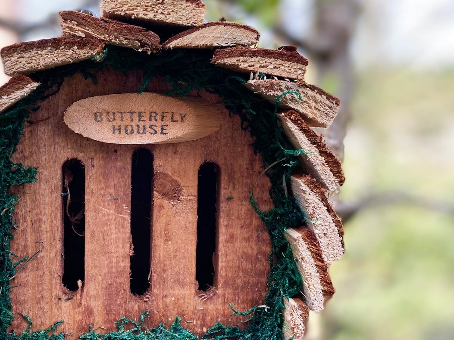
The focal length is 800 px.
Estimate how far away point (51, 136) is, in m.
0.343
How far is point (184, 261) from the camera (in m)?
0.354
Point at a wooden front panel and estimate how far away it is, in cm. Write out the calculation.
Position in the image: (116, 224)
Opposite edges: (17, 205), (269, 242)
Span in pixels = √((269 - 17)² + (242 - 205)²) = 255 px
Real span ≈ 11.2 cm
Depth = focal length × real span / span in pixels = 800 × 11.2 / 255 = 35.1 cm
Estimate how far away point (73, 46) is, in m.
0.308
